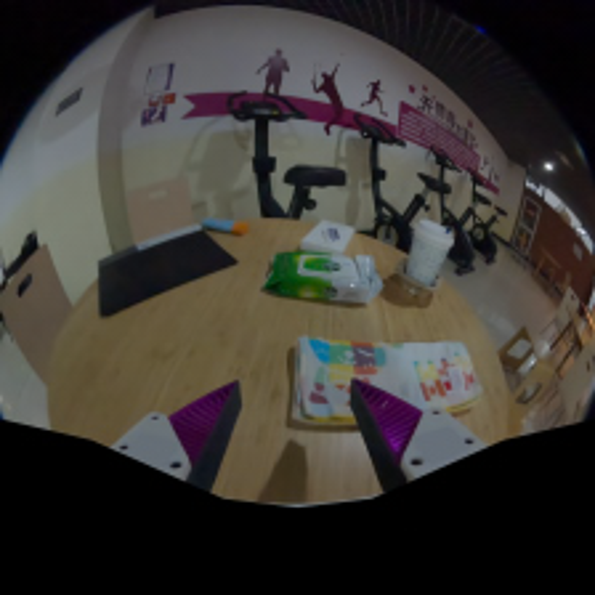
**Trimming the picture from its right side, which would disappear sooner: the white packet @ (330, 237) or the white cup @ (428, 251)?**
The white cup

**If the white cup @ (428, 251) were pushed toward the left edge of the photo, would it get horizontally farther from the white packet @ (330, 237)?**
No

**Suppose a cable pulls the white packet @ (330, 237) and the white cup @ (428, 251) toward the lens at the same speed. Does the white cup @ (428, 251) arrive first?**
Yes

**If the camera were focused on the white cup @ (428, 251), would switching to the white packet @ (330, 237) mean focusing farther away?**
Yes

